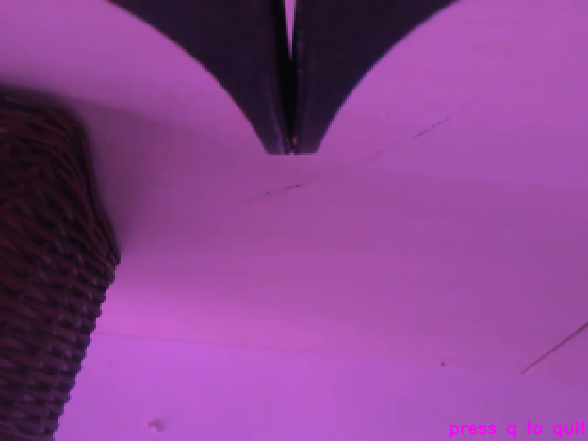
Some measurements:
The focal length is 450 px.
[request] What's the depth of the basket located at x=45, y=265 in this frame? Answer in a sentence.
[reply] The depth is 34.0 cm.
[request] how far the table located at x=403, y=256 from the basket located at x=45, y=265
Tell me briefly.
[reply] Roughly 31.4 cm.
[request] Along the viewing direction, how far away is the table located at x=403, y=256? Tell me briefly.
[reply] 45.1 cm.
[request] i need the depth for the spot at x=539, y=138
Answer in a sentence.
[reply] The spot at x=539, y=138 sits about 32.1 cm away.
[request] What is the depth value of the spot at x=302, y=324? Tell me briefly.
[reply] Around 59.6 cm.
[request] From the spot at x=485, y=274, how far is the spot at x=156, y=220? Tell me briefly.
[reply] Looks like 33.2 cm.
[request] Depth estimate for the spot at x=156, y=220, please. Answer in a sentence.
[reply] The spot at x=156, y=220 sits about 43.4 cm away.
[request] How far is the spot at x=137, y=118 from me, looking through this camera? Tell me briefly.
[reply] 33.4 cm or so.
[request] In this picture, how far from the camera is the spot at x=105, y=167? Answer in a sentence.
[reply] That's 38.0 cm.
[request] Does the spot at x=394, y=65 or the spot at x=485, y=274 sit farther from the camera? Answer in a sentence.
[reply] My answer is the spot at x=485, y=274.
